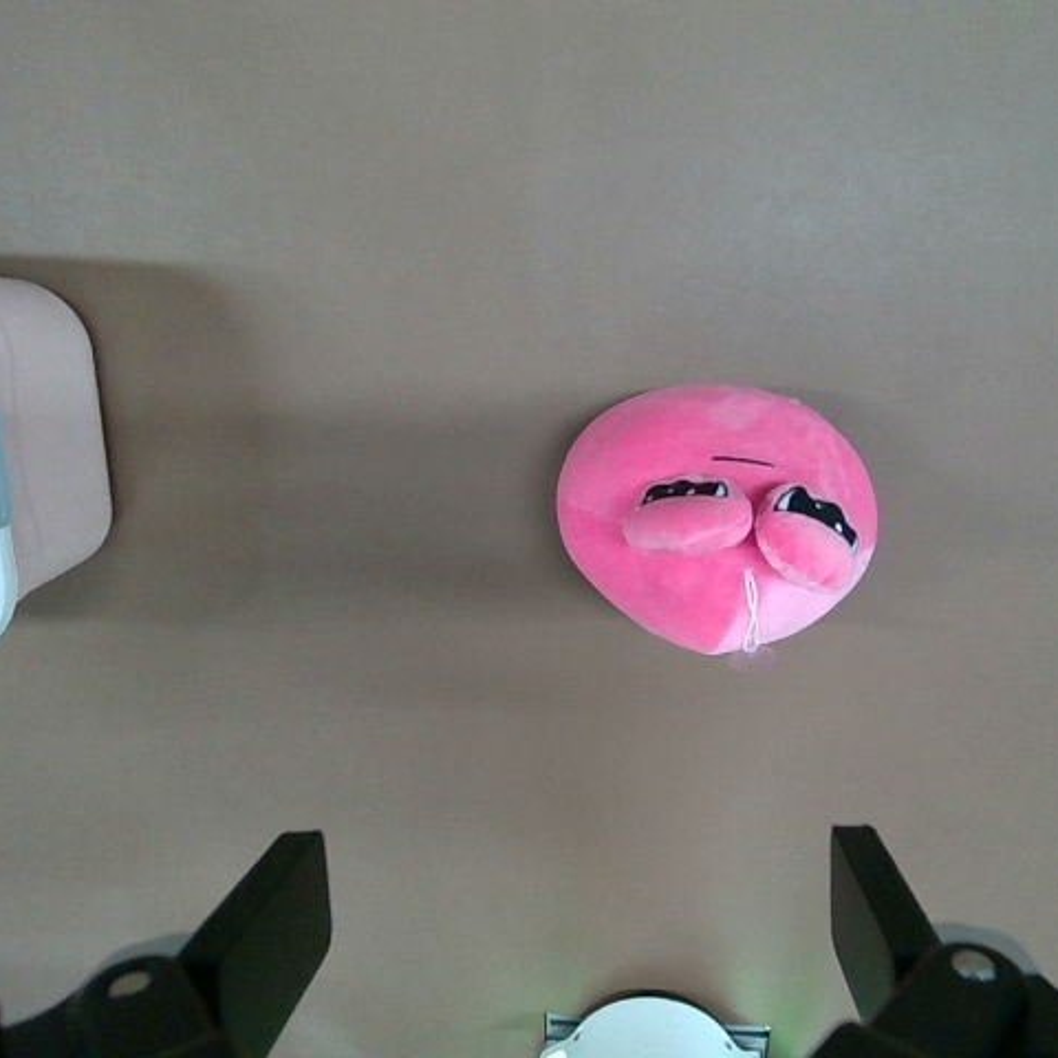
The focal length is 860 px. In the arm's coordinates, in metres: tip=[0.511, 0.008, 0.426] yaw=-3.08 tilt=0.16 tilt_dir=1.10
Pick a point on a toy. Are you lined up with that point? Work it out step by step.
Toy: pixel (715, 508)
Going straight down, the gripper lands at: (650, 524)
Offset right in the image ≈ 0.031 m
Offset up in the image ≈ 0.008 m
Image right, in the arm's axes = (cos(yaw), sin(yaw)) = (cos(-3.08), sin(-3.08)) = (-0.998, -0.062)
Image up, in the arm's axes = (-sin(yaw), cos(yaw)) = (0.062, -0.998)
Move = offset right · image right + offset up · image up = 0.031 · (-0.998, -0.062) + 0.008 · (0.062, -0.998) = (-0.030, -0.010) m
Goal = tip + move = (0.511, 0.008) + (-0.030, -0.010) = (0.481, -0.002) m
Length of the move = √((-0.030)² + (-0.010)²) = 0.032 m
Lined up (within 0.02 m)? 0.032 ≥ 0.02, so no
